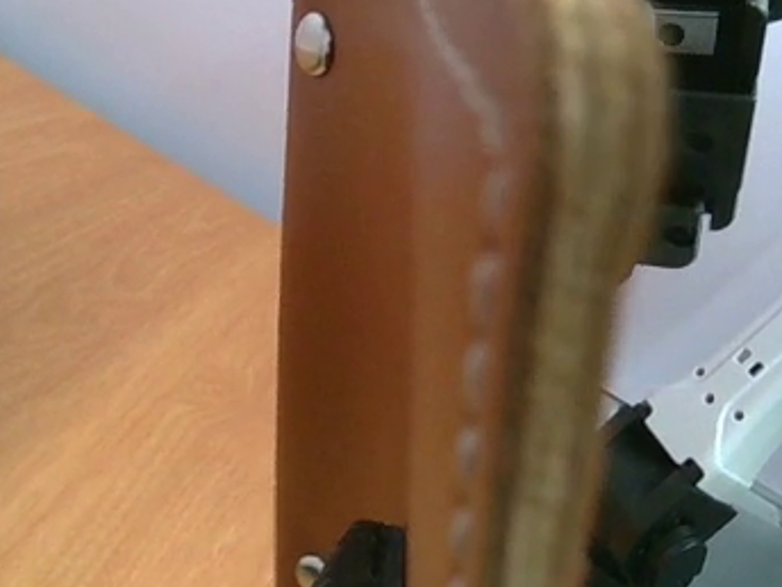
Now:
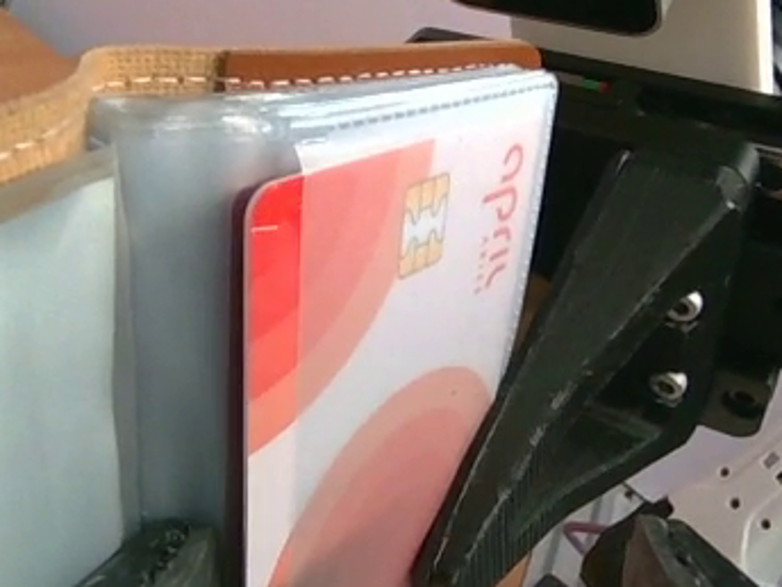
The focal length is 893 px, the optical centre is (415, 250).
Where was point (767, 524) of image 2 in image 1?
[740, 415]
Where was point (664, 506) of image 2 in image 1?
[644, 407]
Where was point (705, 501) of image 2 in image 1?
[682, 400]
